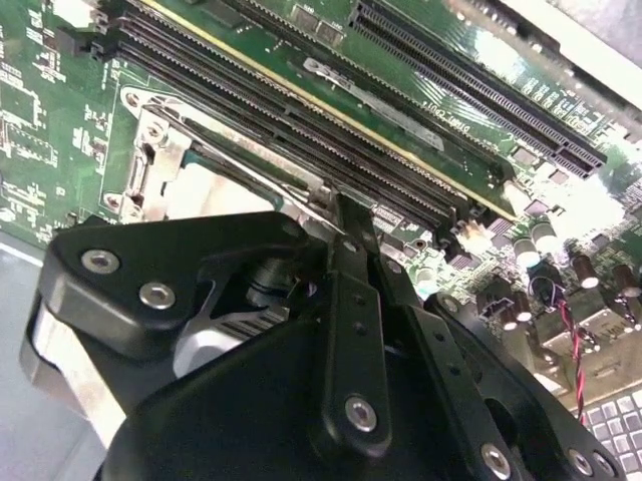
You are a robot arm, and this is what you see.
Input: Distance of the point at (471, 138) from the lens? (Unit: millimeters)
Output: Approximately 136 millimetres
Input: Range to the cpu seen at (216, 190)? (Unit: millimeters)
Output: Approximately 161 millimetres
Input: Is the point at (179, 45) nearer to the camera than the point at (177, 229), or the other way round?
Output: The point at (177, 229)
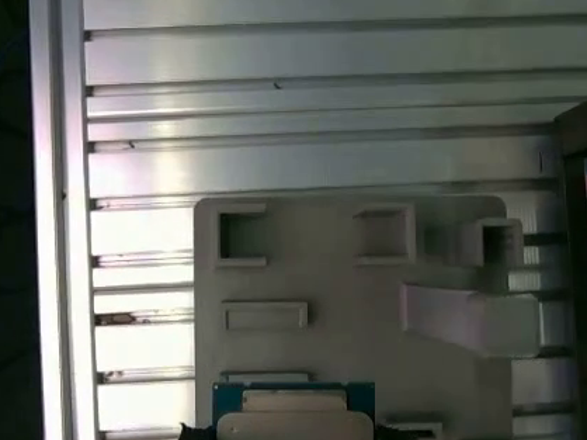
Input: Distance of the point at (544, 114) from the lens? (Unit: millimeters)
Output: Approximately 411 millimetres
Input: Range to the ribbed metal table seen at (305, 78)? (Unit: millimeters)
Output: Approximately 400 millimetres
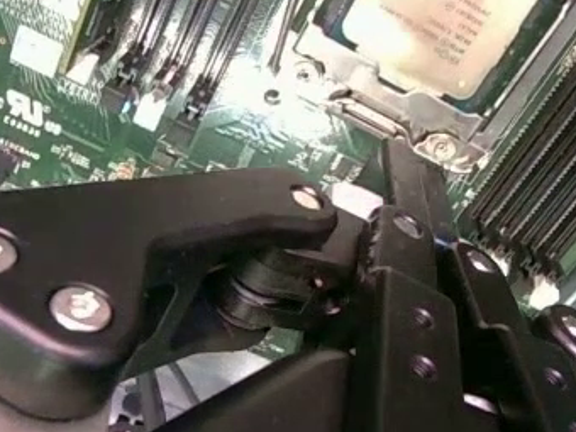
Input: Distance of the point at (21, 119) from the lens? (Unit: millimeters)
Output: Approximately 217 millimetres
Input: Range to the point at (564, 124)? (Unit: millimeters)
Output: Approximately 199 millimetres
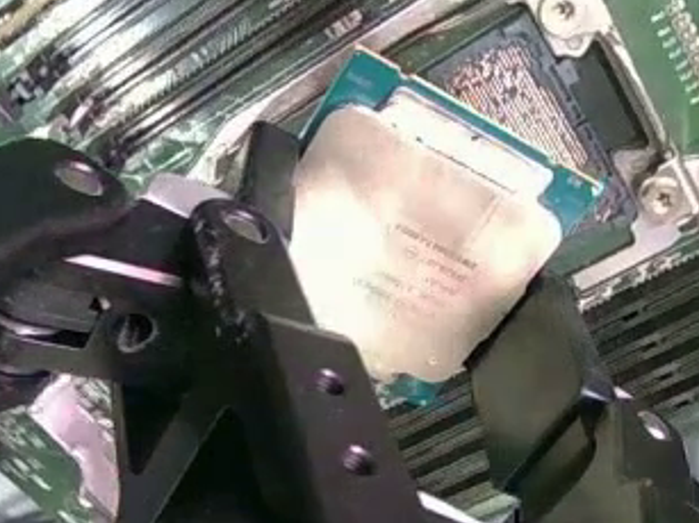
Input: Distance of the open socket seen at (513, 92) from the lens? (Unit: millimeters)
Output: Approximately 180 millimetres
Input: Range to the point at (171, 23)? (Unit: millimeters)
Output: Approximately 175 millimetres
